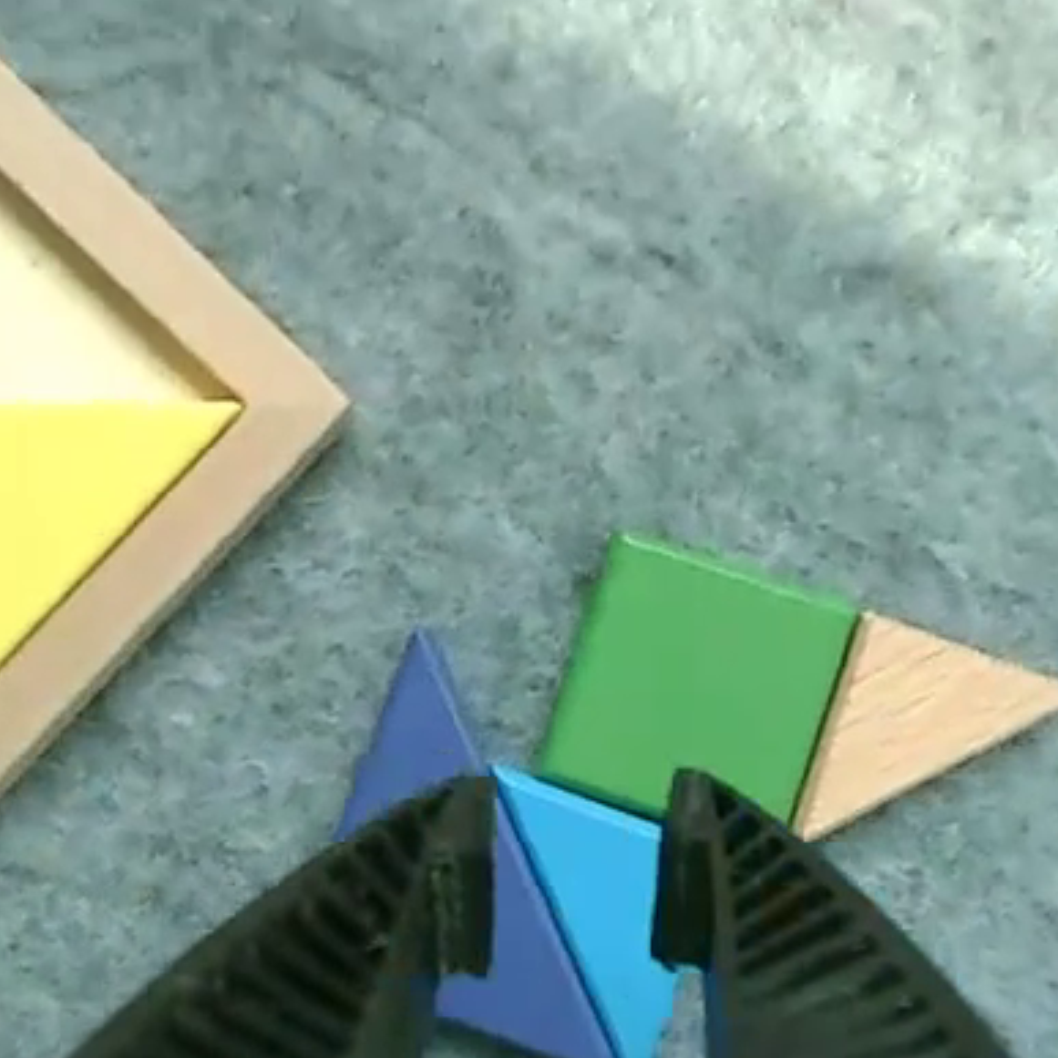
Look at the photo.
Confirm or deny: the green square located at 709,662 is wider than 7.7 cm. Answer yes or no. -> no
